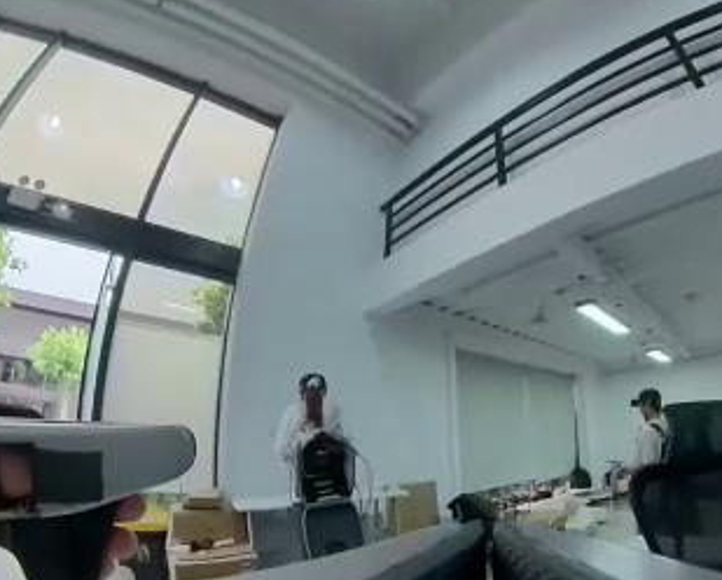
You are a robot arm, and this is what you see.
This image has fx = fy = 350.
<question>How much more remote from the camera is the spot at pixel (459, 125) than the spot at pixel (599, 204)? Use m.</question>
<answer>1.75 m.</answer>
<question>How far back from the lens is the spot at pixel (272, 195)? Use m.</question>
<answer>3.30 m.</answer>
<question>Work out how far the spot at pixel (356, 270) is from the camera's viewpoint. Use m.</question>
<answer>3.46 m.</answer>
<question>Check whether the spot at pixel (251, 396) lies at a greater depth than the spot at pixel (206, 167). (yes/no)</question>
<answer>No.</answer>
<question>What depth does the camera see the spot at pixel (529, 295) at? Use m.</question>
<answer>3.19 m.</answer>
